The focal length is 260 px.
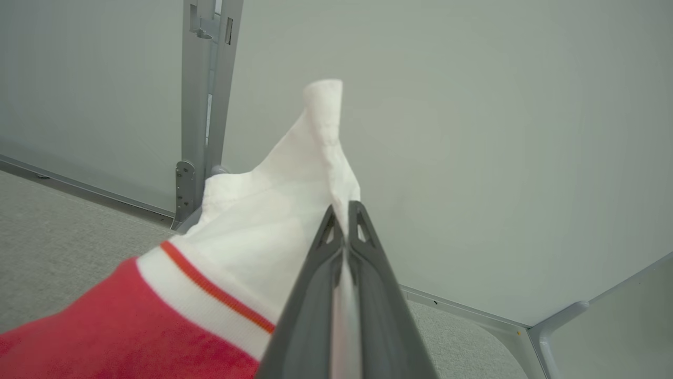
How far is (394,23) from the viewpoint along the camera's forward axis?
12.06 inches

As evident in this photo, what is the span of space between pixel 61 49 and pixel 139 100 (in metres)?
0.12

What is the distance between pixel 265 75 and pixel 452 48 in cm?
25.2

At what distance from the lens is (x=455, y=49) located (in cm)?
31.5

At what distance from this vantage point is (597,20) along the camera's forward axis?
29.8 centimetres

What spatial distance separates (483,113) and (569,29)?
13.6 centimetres

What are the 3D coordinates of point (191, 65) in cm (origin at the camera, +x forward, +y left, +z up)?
(36.6, 20.8, 17.9)

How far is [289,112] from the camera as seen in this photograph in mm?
397

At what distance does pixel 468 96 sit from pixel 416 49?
0.10m

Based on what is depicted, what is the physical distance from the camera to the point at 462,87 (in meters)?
0.34

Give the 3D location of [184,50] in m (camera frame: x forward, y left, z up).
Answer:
(0.355, 0.211, 0.194)

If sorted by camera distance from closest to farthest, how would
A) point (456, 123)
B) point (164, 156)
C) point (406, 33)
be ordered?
1. point (406, 33)
2. point (456, 123)
3. point (164, 156)

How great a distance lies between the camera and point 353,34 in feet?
1.05

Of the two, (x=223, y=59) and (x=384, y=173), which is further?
(x=384, y=173)

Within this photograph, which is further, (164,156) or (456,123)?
(164,156)

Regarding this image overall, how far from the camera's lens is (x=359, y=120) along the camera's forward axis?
0.39 m

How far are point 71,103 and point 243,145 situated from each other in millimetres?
301

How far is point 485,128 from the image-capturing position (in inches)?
14.74

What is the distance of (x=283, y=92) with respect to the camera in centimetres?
38.0

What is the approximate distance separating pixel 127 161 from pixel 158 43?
0.25 m

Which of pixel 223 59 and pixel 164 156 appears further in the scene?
pixel 164 156

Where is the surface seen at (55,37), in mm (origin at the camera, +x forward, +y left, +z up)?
(350, 411, 224)

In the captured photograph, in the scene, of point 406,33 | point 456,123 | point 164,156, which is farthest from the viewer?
point 164,156
